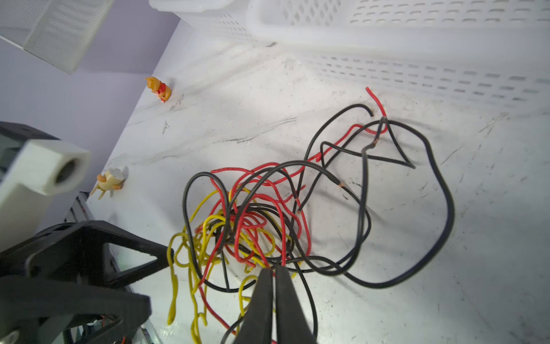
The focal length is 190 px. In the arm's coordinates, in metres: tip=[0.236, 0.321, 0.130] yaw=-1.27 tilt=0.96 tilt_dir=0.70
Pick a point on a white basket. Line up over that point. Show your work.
White basket: at (468, 50)
Where the gripper would land: (325, 263)
Offset right in the picture ~ 0.104 m
Offset up in the picture ~ 0.091 m
Picture right, in the arm's axes = (cos(yaw), sin(yaw)) = (cos(-1.27), sin(-1.27)) = (0.296, -0.955)
Picture up, in the arm's axes = (-sin(yaw), cos(yaw)) = (0.955, 0.296)
Move = offset right * picture right + offset up * picture up = 0.104 * (0.296, -0.955) + 0.091 * (0.955, 0.296) = (0.118, -0.072) m
Goal = tip + move = (0.236, 0.321) + (0.118, -0.072) = (0.354, 0.249) m
Length of the move = sqrt(0.118**2 + (-0.072)**2) = 0.138 m
Lined up to begin with (within 0.02 m)? 0.138 >= 0.02, so no
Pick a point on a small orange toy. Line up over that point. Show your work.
Small orange toy: at (161, 90)
Where the gripper would land: (325, 263)
Offset right in the picture ~ -0.299 m
Offset up in the picture ~ 0.304 m
Picture right, in the arm's axes = (cos(yaw), sin(yaw)) = (cos(-1.27), sin(-1.27)) = (0.296, -0.955)
Picture up, in the arm's axes = (-sin(yaw), cos(yaw)) = (0.955, 0.296)
Move = offset right * picture right + offset up * picture up = -0.299 * (0.296, -0.955) + 0.304 * (0.955, 0.296) = (0.202, 0.376) m
Goal = tip + move = (0.236, 0.321) + (0.202, 0.376) = (0.438, 0.697) m
Length of the move = sqrt(0.202**2 + 0.376**2) = 0.427 m
Lined up to begin with (within 0.02 m)? 0.427 >= 0.02, so no
